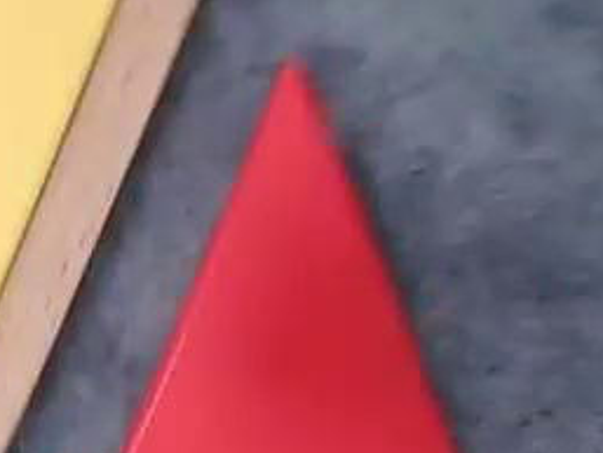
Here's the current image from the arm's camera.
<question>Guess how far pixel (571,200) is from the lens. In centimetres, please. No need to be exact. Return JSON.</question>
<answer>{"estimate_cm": 16}</answer>
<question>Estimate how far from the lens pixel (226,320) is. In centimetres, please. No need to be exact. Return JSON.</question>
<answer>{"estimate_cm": 15}</answer>
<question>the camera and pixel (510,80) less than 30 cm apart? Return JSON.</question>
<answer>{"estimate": true}</answer>
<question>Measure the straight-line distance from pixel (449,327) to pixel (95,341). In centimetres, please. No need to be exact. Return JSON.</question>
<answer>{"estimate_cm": 5}</answer>
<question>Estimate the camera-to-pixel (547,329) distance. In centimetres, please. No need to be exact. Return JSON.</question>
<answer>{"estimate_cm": 17}</answer>
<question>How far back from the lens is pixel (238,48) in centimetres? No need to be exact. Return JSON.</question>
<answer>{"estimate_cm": 15}</answer>
